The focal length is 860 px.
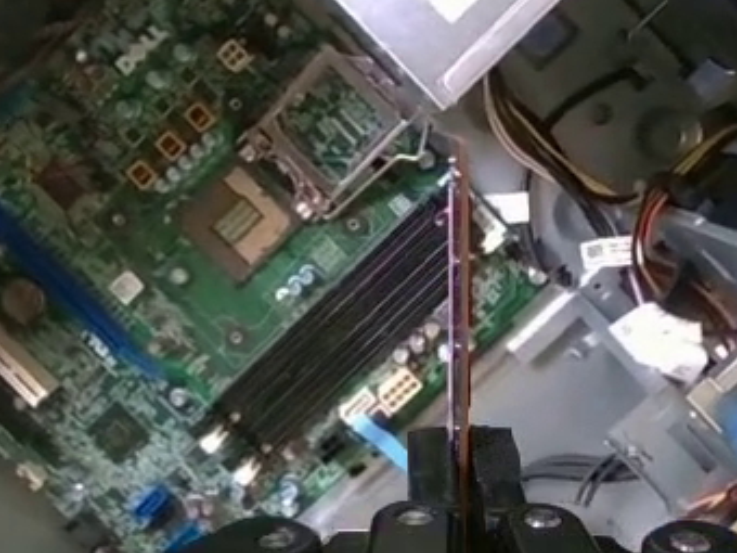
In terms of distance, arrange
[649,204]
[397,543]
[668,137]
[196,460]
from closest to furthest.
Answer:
[397,543] < [649,204] < [668,137] < [196,460]

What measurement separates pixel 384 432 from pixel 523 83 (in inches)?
6.59

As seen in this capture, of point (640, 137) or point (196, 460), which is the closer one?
point (640, 137)

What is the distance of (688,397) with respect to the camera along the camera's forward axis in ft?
0.804

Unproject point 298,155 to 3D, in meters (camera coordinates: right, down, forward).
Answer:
(-0.031, -0.054, 0.374)

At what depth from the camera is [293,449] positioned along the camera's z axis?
0.402 m

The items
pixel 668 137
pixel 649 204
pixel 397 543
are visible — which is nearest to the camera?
pixel 397 543

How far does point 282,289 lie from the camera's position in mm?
393

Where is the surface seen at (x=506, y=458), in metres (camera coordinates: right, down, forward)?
(0.024, 0.031, 0.152)

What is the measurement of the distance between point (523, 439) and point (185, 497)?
16.2cm

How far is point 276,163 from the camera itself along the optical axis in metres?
0.377

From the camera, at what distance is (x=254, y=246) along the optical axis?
38.7 centimetres

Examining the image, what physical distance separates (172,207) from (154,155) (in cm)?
2.5

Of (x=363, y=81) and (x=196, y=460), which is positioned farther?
(x=196, y=460)

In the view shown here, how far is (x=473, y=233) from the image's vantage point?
0.373 m

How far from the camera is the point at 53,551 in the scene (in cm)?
39.8

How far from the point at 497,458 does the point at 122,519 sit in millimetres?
309

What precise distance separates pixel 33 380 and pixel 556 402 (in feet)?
0.790

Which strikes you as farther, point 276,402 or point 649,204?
point 276,402

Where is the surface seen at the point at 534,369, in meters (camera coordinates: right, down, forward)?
(0.079, 0.044, 0.411)

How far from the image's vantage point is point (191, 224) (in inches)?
15.22

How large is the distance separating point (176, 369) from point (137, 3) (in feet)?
0.546

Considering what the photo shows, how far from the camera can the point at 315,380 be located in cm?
39.3
